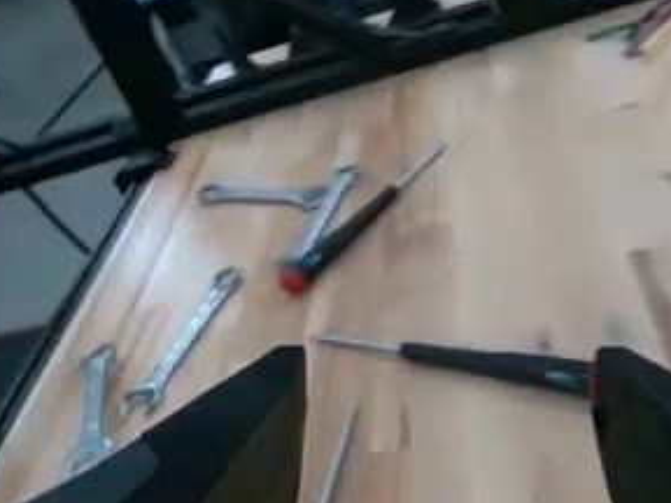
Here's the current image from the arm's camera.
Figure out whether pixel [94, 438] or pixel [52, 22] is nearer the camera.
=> pixel [94, 438]
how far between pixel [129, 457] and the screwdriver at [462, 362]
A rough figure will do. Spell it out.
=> twenty-nine centimetres
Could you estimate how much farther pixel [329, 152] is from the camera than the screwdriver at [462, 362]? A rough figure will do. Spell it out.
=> twenty-five centimetres
